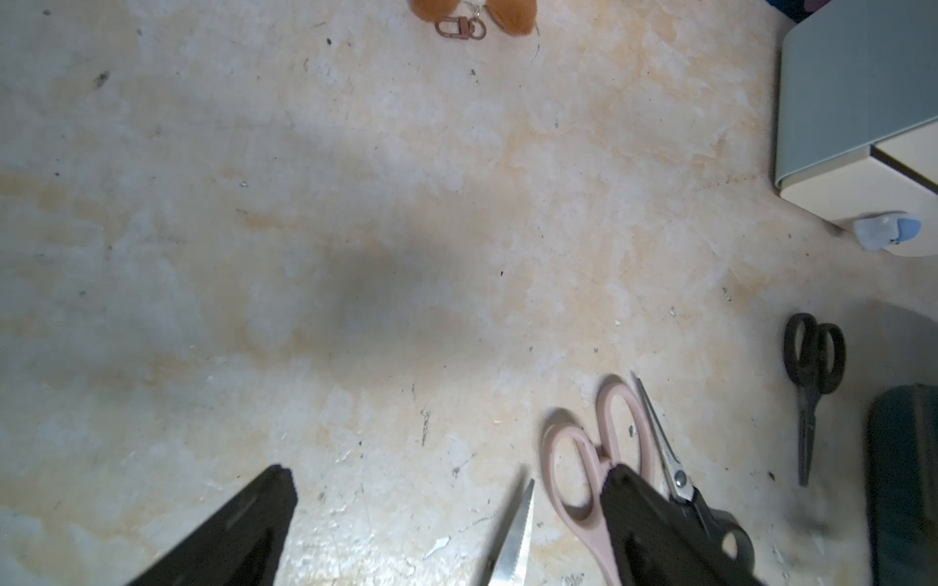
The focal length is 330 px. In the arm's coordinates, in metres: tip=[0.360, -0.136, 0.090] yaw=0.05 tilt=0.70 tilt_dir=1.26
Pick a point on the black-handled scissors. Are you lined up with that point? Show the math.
Black-handled scissors: at (816, 379)
Where the gripper would land, going straight down: (415, 426)
Gap right in the image ≈ 0.304 m
Gap up in the image ≈ 0.017 m
Image right, in the arm's axes = (cos(yaw), sin(yaw)) = (cos(0.05), sin(0.05)) = (0.999, 0.050)
Image up, in the arm's axes = (-sin(yaw), cos(yaw)) = (-0.050, 0.999)
Move = gap right × image right + gap up × image up = 0.304 × (0.999, 0.050) + 0.017 × (-0.050, 0.999) = (0.303, 0.032) m
Target = tip + move = (0.360, -0.136) + (0.303, 0.032) = (0.663, -0.104) m
Length of the move = √(0.303² + 0.032²) = 0.305 m
Lined up (within 0.02 m)? 0.305 ≥ 0.02, so no
